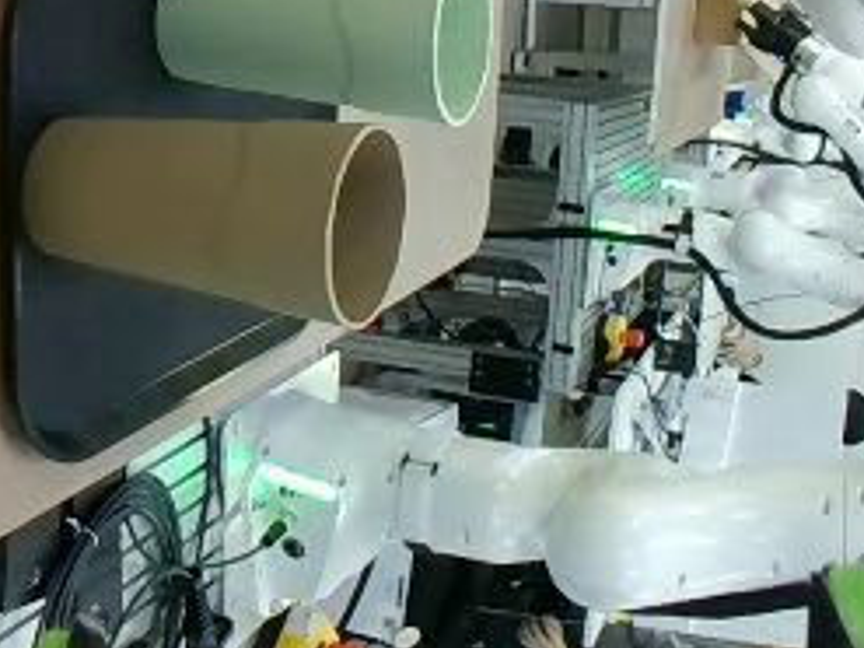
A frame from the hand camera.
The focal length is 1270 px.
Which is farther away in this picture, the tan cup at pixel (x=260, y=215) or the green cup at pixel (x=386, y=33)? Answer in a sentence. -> Of the pair the tan cup at pixel (x=260, y=215) and the green cup at pixel (x=386, y=33), the one farther out is the green cup.
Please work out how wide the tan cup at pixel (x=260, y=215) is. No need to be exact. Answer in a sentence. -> Width-wise, the tan cup at pixel (x=260, y=215) comes in at 0.07 meters.
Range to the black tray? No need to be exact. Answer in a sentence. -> The image puts the black tray at a depth of 0.64 meters.
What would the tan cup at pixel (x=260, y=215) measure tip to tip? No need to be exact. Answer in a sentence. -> The length of the tan cup at pixel (x=260, y=215) is about 0.17 meters.
